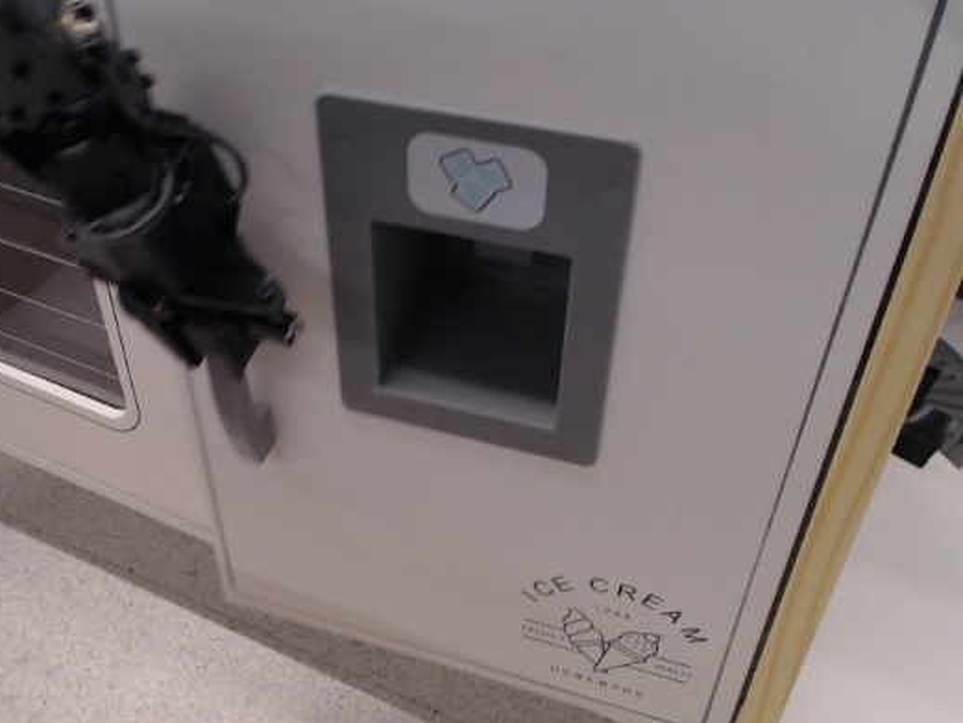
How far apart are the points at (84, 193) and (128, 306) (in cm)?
8.2
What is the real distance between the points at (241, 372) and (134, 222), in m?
0.10
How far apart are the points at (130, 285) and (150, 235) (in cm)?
5.8
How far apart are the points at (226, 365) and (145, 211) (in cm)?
9.4
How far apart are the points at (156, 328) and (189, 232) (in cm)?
6.0
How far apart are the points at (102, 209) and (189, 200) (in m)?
0.04
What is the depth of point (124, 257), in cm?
40.8
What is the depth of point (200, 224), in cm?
41.2
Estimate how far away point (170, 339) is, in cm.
46.2
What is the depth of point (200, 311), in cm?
42.9
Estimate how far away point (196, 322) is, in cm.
42.9
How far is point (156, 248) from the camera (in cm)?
39.3
